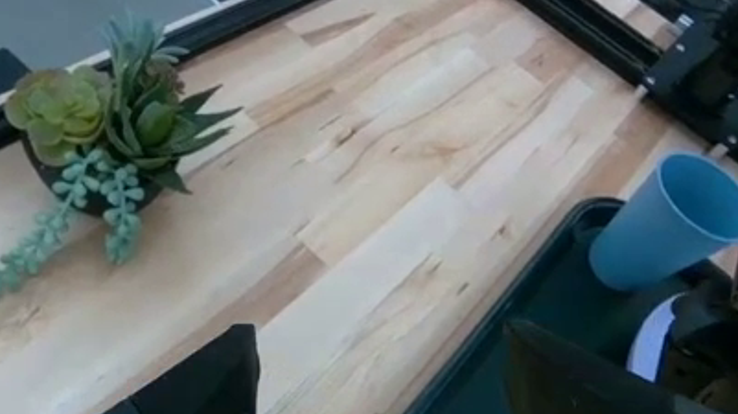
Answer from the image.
> What would the cup measure tip to tip?
0.119 m.
> Planning a pinch grasp: is the cup narrower than the 0.1 m finger gap?
Yes.
> Which lies at the greater depth: the cup or the small potted plant?
The cup.
